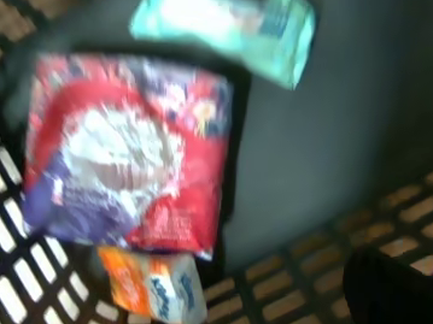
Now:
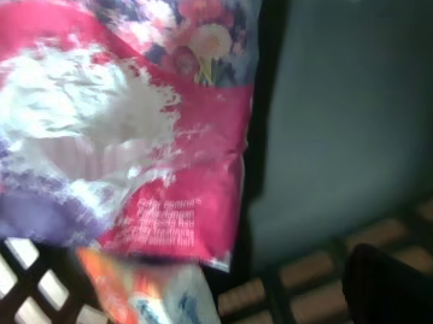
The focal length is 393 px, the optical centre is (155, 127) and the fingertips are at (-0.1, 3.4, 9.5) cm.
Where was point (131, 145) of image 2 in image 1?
[155, 171]
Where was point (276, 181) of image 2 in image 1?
[242, 207]
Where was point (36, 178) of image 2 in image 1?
[89, 192]
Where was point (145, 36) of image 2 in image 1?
[166, 104]
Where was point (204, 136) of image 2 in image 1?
[198, 168]
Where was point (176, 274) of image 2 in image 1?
[179, 258]
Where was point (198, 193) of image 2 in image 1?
[193, 204]
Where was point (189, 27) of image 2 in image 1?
[193, 100]
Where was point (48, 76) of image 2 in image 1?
[107, 125]
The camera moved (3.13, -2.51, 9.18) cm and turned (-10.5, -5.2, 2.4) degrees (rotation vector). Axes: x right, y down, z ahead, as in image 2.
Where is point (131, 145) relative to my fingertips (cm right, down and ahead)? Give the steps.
Same point in image 1: (155, 171)
Lens distortion: small
Without the rotation = (155, 171) rotated by (10.5, 5.2, -2.4) degrees = (191, 98)
Parallax in x = 191 − 131 = 60 px
Pixels from centre = 191 − 155 = 36 px
Depth = (focal length × move right − pixels from centre × move ahead) / parallax = (393 × 3.13 − 36 × 9.18) / 60 = (1230.09 − 330.48) / 60 = 899.61 / 60 = 15.0 cm
Right of the camera = (x − centre x) × depth / focal length = (131 − 155) × 15.0 / 393 = -0.9 cm
Down from the camera = (y − centre y) × depth / focal length = (145 − 127) × 15.0 / 393 = 0.7 cm
Offset = (right, down, depth) − fingertips = (-0.9, 0.7, 15.0) − (-0.1, 3.4, 9.5) = (-0.8, -2.7, 5.5) cm
Would closing now pinch that exact spot? no
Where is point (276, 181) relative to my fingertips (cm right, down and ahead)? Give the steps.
Same point in image 1: (242, 207)
Lens distortion: small
Without the rotation = (242, 207) rotated by (10.5, 5.2, -2.4) degrees = (280, 130)
Parallax in y = 130 − 181 = -51 px
Pixels from centre = 130 − 127 = 3 px
Depth = (focal length × move down − pixels from centre × move ahead) / parallax = (393 × (-2.51) − 3 × 9.18) / (-51) = (-986.43 − 27.54) / (-51) = -1013.97 / (-51) = 19.9 cm
Right of the camera = (x − centre x) × depth / focal length = (276 − 155) × 19.9 / 393 = 6.1 cm
Down from the camera = (y − centre y) × depth / focal length = (181 − 127) × 19.9 / 393 = 2.7 cm
Offset = (right, down, depth) − fingertips = (6.1, 2.7, 19.9) − (-0.1, 3.4, 9.5) = (6.2, -0.7, 10.4) cm
Would closing now pinch that exact spot? no
